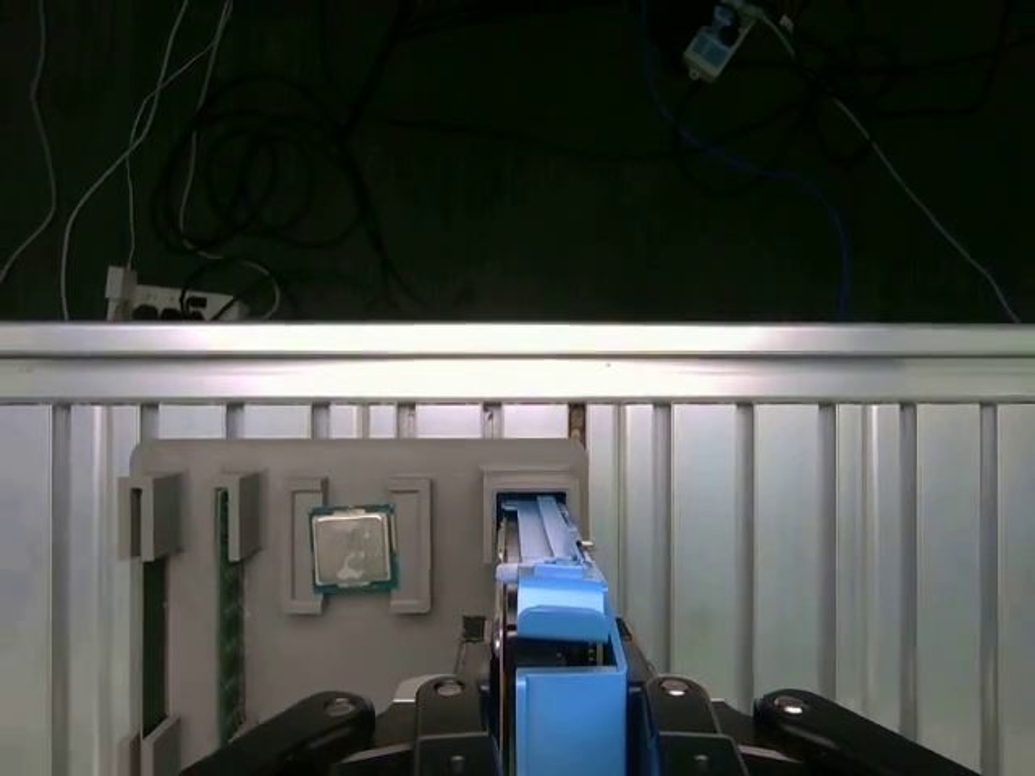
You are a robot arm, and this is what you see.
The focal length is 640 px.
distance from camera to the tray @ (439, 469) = 286mm.
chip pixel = (351, 548)
